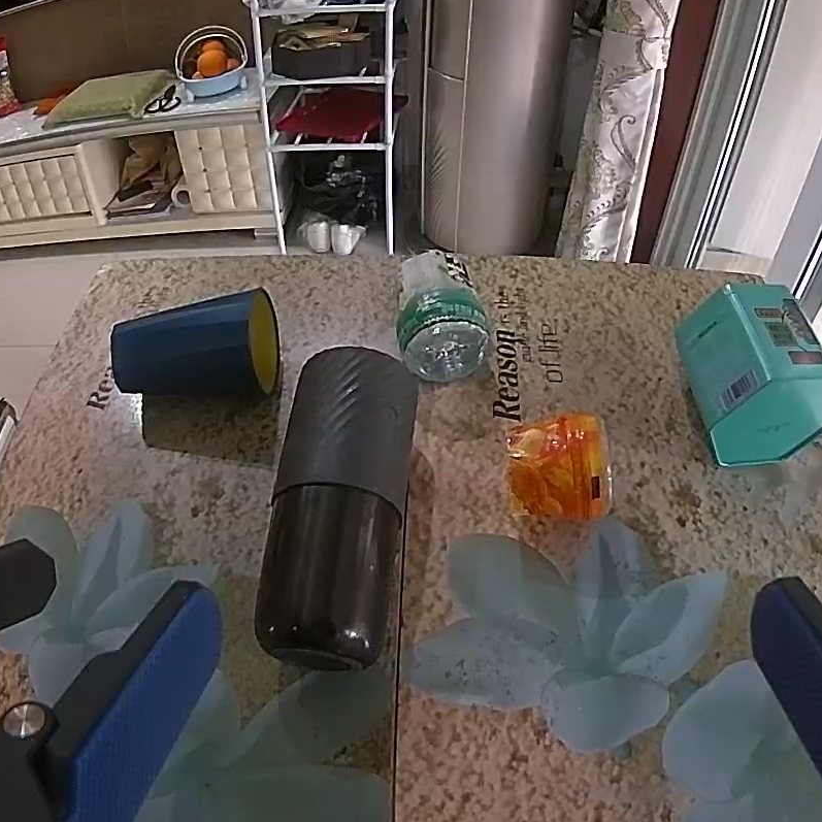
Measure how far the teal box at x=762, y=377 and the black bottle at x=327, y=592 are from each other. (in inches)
11.0 in
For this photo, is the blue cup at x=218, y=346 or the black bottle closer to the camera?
the black bottle
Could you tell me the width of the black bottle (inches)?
2.8 in
